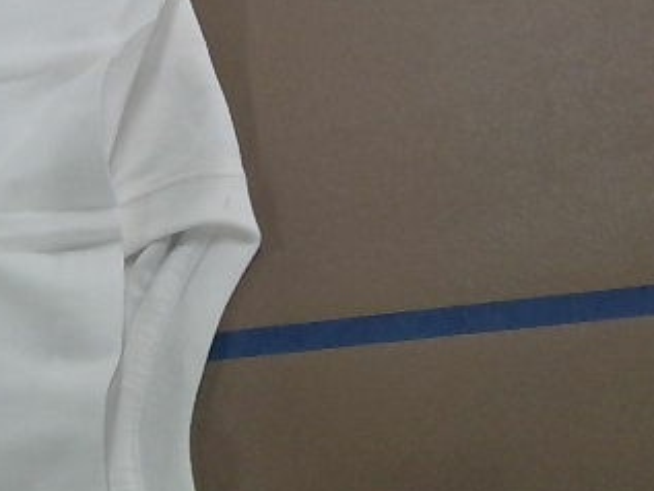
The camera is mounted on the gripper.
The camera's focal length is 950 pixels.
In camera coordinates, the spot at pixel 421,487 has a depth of 30 cm.
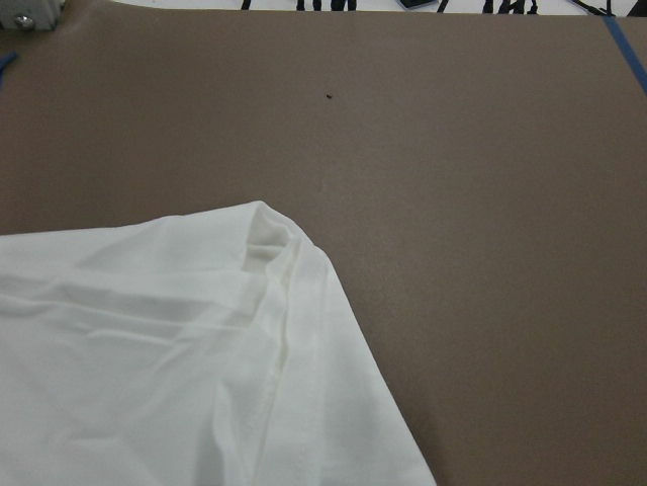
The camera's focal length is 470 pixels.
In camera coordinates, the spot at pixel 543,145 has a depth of 28 cm.
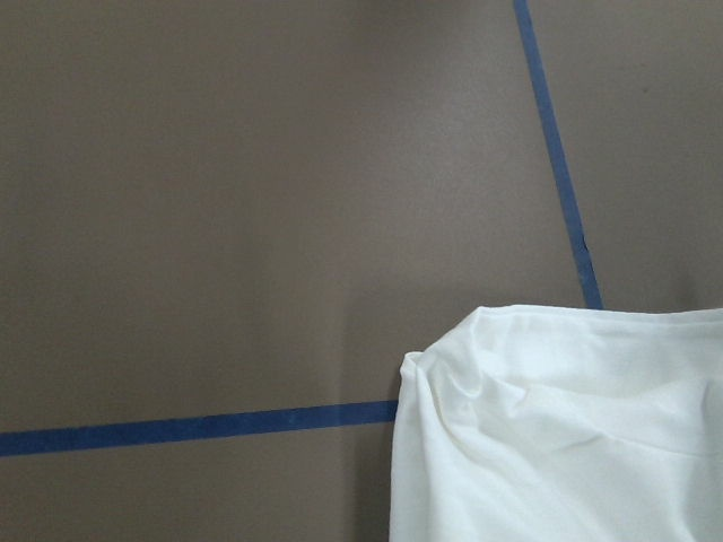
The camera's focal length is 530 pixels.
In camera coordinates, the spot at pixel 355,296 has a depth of 27 cm.
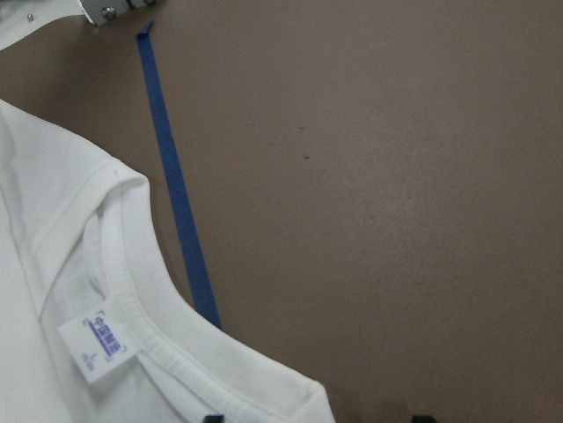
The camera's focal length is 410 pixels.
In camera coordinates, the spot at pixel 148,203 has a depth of 23 cm.
